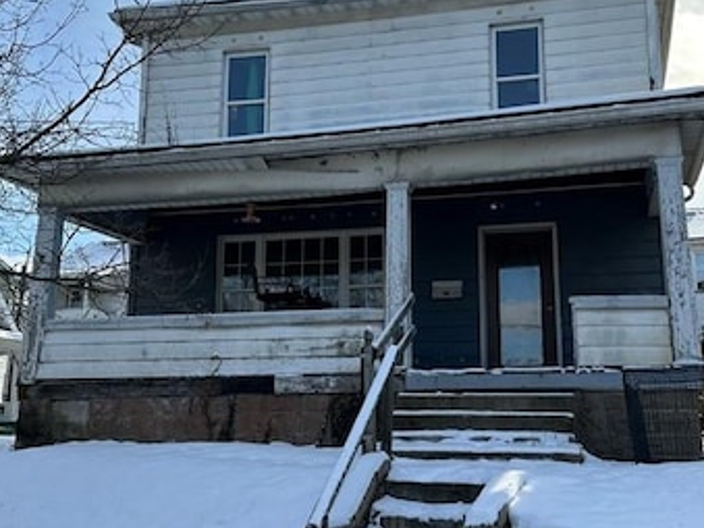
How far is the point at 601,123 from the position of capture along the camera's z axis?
30.0ft

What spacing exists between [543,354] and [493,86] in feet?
12.5

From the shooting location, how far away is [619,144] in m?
9.31

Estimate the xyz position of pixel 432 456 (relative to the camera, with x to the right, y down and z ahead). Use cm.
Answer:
(69, 162, 736)

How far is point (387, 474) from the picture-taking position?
668 cm

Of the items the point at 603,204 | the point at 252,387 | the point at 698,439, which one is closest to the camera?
the point at 698,439

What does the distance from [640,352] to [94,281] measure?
5.50 meters

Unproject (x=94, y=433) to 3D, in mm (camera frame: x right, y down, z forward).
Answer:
(-2880, 1891, 9839)

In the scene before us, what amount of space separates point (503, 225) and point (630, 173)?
2.02m

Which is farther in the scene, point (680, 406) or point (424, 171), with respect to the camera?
point (424, 171)

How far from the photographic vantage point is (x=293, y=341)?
9.37 m

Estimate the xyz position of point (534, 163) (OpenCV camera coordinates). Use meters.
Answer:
(2.03, -1.12, 9.59)

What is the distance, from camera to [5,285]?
29.6 ft

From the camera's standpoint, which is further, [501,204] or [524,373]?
[501,204]

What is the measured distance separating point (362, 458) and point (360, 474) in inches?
15.3

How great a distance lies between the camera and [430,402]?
8532 millimetres

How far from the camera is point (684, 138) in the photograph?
954 centimetres

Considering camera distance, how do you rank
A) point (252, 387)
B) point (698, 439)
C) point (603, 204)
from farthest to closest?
point (603, 204)
point (252, 387)
point (698, 439)

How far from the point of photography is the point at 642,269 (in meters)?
11.5

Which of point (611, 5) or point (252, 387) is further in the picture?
point (611, 5)

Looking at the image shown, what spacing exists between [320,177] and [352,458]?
16.1ft

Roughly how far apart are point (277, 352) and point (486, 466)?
3.24 m

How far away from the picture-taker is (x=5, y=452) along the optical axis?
975 centimetres
